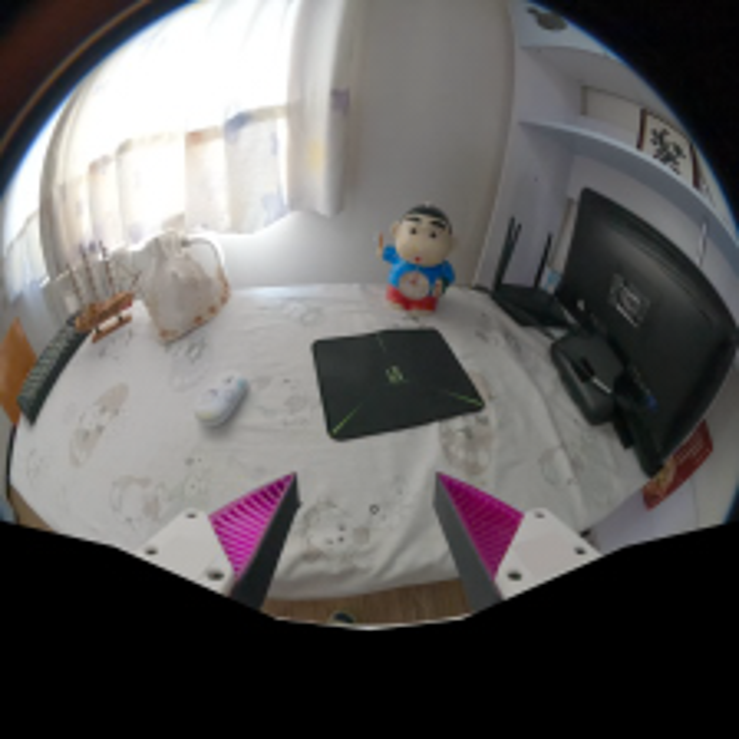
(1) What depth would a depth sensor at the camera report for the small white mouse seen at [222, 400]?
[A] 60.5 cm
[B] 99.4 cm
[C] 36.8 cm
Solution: C
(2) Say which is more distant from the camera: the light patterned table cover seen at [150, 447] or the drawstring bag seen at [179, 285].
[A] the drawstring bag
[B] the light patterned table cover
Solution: A
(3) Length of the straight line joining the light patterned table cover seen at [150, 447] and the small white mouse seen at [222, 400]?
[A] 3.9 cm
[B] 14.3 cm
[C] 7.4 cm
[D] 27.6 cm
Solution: B
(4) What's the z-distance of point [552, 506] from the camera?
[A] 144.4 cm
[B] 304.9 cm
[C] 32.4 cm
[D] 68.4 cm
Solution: C
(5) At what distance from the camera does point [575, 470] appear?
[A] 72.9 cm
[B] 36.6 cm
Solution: B
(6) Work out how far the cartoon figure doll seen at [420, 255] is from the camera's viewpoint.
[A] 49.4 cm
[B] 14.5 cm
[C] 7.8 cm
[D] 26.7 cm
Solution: A
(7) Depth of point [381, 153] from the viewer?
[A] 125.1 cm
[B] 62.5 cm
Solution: B
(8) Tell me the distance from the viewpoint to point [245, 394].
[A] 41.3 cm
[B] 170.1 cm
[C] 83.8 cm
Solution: A
